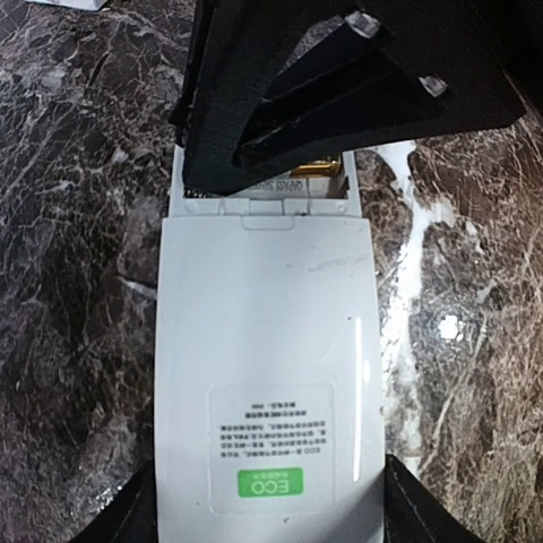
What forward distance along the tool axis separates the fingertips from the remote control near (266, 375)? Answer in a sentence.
Measured along the approach axis, the fingertips are short of the remote control near (266, 375) by 0.7 centimetres.
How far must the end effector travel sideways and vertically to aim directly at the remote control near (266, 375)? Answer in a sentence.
The horizontal and vertical correction to target the remote control near (266, 375) is 0.1 centimetres left and 3.1 centimetres up.
